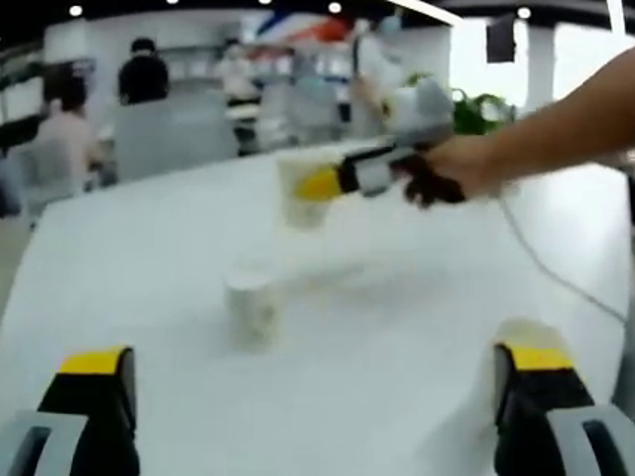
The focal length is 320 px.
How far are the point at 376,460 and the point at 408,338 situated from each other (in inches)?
6.28

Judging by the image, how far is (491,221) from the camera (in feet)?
2.056

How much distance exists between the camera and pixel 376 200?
0.733 metres

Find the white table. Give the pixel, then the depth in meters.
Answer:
(393, 414), 0.258 meters

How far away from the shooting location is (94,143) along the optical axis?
1.781m

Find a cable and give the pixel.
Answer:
(549,273)

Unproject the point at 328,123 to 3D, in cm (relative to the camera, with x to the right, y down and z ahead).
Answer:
(10.4, -100.4, 266.9)

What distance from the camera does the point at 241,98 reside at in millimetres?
3685

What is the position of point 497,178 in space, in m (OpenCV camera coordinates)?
(0.215, -0.066, 0.327)

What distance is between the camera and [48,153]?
51.64 inches

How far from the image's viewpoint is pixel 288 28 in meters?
4.667

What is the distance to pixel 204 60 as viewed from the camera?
13.724 feet

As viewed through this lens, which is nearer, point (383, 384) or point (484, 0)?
point (383, 384)

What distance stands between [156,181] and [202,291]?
0.652m

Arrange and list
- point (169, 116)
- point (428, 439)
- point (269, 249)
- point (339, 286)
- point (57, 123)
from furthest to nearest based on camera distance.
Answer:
point (57, 123), point (169, 116), point (269, 249), point (339, 286), point (428, 439)

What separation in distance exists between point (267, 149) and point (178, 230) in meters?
2.263

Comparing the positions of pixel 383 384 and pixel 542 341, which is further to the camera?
pixel 383 384

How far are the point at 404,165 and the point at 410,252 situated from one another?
0.243 m

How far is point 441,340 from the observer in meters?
0.340
